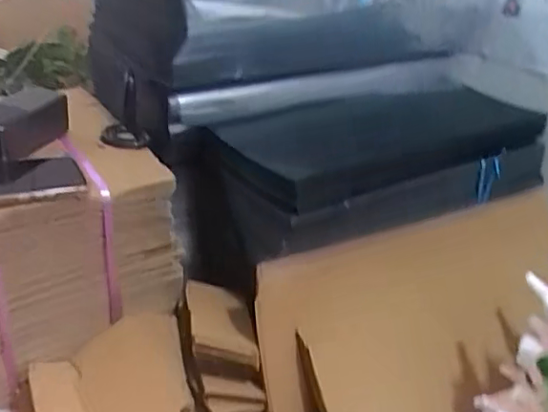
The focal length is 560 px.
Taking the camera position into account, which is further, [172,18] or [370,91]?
[370,91]

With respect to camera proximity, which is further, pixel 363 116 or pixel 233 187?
pixel 363 116

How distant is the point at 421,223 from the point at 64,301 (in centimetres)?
51.8

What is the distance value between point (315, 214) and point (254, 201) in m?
0.079

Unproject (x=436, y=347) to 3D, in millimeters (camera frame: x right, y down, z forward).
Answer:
(232, 202, 795)

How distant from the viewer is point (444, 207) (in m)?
0.866

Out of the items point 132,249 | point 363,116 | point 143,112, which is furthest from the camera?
point 363,116

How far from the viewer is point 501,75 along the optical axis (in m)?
1.084

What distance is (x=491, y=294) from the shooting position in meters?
0.872

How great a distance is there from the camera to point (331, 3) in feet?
2.755

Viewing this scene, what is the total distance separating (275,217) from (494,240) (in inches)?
15.84

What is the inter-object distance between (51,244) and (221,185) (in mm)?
233

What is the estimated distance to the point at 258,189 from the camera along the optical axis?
0.706 m

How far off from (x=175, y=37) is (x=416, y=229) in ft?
1.445

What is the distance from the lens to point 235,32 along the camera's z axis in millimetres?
713

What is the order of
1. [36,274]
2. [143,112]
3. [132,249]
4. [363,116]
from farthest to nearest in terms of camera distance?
[363,116] > [143,112] > [132,249] > [36,274]

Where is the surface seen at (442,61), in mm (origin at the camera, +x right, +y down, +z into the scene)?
(316, -270, 1064)

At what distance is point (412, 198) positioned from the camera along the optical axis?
83.4 cm

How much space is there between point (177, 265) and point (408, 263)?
0.331 m

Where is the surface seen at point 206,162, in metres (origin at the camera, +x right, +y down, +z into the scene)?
(-0.092, -0.060, 0.773)

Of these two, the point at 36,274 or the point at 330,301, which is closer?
the point at 36,274

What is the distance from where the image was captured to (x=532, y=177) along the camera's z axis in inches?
40.85

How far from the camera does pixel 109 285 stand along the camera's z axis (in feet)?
2.258
